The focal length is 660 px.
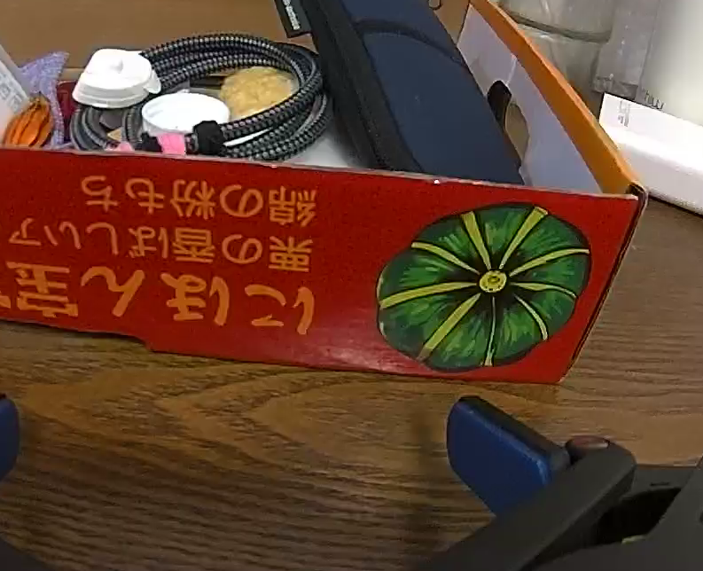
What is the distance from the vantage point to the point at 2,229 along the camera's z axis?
16.1 cm

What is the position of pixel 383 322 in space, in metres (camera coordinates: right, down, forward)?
(0.009, 0.010, 0.186)

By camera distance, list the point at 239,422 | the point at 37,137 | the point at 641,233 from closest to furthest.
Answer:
the point at 239,422 < the point at 37,137 < the point at 641,233

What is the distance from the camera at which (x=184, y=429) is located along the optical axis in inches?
6.96

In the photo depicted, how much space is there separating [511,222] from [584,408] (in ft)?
0.249

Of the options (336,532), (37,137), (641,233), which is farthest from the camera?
(641,233)

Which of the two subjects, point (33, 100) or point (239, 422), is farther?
point (33, 100)

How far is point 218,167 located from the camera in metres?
0.151

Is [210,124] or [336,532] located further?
[210,124]

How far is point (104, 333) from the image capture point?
19.9cm

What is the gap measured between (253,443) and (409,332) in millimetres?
54

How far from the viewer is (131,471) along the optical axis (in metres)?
0.162

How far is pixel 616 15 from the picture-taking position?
38.6 centimetres

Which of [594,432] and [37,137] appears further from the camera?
[37,137]

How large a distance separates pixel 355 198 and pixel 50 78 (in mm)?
180

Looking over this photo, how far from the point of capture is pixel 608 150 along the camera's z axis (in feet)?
0.596

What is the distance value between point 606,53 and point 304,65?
0.262 meters

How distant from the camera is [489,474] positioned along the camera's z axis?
0.118 m

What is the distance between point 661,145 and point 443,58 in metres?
0.165

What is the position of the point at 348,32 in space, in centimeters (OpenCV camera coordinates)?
(0.1, -8.0, 20.0)

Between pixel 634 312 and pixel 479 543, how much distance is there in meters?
0.201

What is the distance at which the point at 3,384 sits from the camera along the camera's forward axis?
17.6cm

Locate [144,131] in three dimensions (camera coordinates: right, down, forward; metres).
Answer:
(-0.070, -0.052, 0.212)
